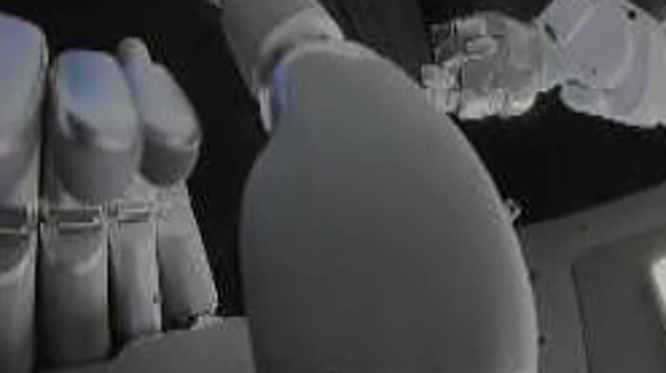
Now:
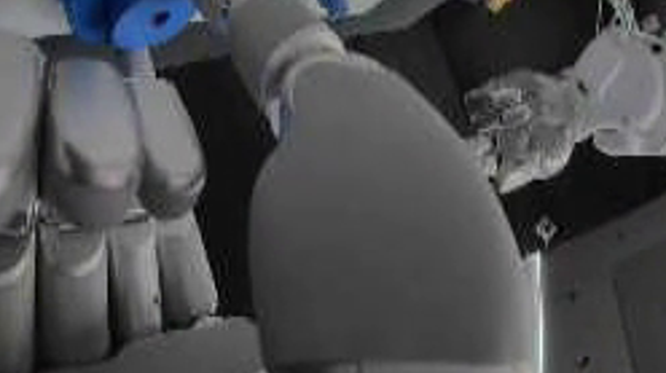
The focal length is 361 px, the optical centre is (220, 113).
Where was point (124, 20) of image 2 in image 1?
out of view
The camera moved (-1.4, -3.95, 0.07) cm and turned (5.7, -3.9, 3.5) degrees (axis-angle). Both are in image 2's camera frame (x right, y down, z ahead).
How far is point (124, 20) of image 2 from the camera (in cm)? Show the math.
In image 1: out of view, so can't triangulate
Estimated depth ≈ 12.0 cm
